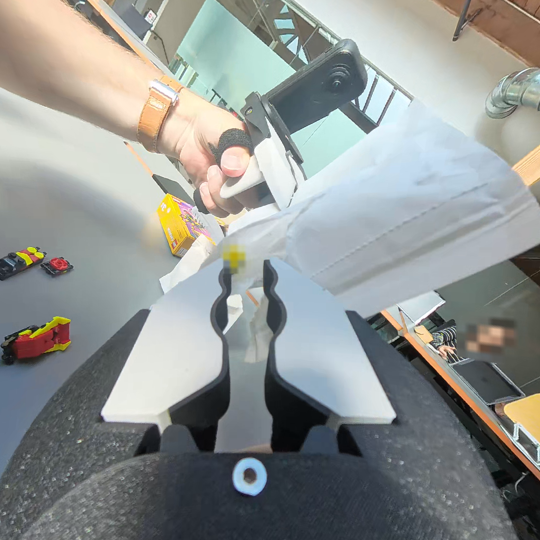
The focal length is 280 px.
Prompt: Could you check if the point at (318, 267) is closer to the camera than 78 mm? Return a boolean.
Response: False

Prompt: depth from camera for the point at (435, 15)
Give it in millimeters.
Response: 3458 mm

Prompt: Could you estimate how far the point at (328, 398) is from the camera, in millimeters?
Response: 67 mm

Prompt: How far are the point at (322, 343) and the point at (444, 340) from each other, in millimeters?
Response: 2599 mm

